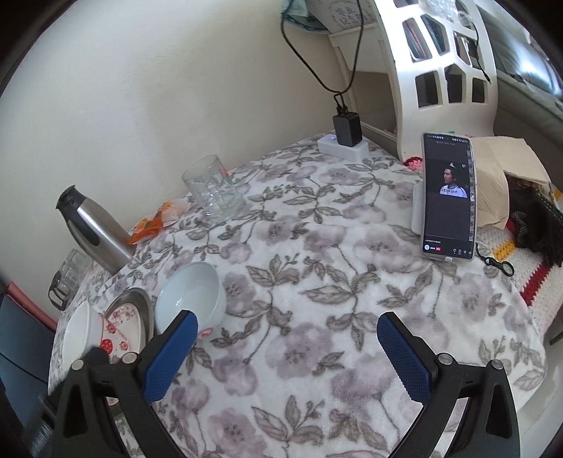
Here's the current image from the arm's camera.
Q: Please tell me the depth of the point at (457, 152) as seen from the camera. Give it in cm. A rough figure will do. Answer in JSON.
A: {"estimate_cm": 19}
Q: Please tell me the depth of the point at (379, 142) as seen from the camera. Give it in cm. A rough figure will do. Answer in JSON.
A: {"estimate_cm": 43}
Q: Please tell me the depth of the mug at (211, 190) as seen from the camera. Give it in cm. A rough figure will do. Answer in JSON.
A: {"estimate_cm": 36}
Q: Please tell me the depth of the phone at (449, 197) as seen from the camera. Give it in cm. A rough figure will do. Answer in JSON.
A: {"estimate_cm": 20}
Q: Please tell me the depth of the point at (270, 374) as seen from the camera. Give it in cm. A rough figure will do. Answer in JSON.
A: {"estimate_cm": 21}
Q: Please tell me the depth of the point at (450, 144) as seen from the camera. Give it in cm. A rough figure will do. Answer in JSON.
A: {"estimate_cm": 19}
